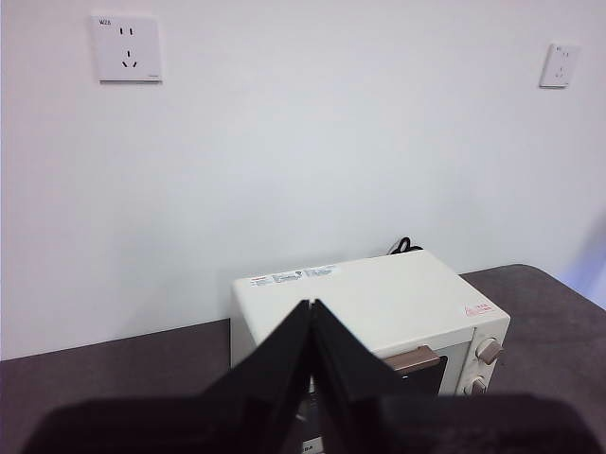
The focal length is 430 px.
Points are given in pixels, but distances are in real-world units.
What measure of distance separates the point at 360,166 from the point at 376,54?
20.8 cm

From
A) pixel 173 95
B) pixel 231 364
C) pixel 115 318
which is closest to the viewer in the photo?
pixel 173 95

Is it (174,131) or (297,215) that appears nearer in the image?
(174,131)

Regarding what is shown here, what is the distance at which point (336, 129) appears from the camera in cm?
79.9

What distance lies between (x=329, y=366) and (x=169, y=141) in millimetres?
670

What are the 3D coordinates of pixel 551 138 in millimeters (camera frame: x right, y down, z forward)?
(570, -211, 1021)

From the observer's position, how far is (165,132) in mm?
688

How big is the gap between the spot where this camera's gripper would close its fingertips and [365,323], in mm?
466

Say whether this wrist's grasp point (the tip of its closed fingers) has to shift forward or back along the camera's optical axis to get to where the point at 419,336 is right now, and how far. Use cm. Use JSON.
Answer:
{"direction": "forward", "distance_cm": 43.7}

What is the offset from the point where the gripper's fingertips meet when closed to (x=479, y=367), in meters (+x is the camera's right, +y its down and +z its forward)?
(0.252, 0.179, 0.521)

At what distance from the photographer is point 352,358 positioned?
92mm

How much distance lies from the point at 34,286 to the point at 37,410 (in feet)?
0.651

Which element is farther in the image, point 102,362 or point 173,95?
point 102,362

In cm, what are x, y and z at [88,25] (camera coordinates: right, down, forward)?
(-30.1, -27.6, 58.7)

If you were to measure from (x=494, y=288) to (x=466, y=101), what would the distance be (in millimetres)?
465

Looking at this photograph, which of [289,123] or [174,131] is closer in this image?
[174,131]

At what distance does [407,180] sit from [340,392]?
2.848 ft

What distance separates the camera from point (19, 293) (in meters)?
0.718

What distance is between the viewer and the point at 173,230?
0.769 m

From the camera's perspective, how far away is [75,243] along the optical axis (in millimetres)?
715

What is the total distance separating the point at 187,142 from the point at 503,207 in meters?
0.771

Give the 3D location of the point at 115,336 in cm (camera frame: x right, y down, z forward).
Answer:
(-37.1, 20.8, 82.6)

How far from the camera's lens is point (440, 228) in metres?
1.016

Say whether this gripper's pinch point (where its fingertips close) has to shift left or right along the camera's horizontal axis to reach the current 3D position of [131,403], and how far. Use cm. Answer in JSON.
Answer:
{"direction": "left", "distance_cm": 2.5}

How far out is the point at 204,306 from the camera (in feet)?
2.858

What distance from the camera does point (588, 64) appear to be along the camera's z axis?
38.01 inches

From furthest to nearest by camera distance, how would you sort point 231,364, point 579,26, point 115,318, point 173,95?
point 579,26 → point 115,318 → point 231,364 → point 173,95
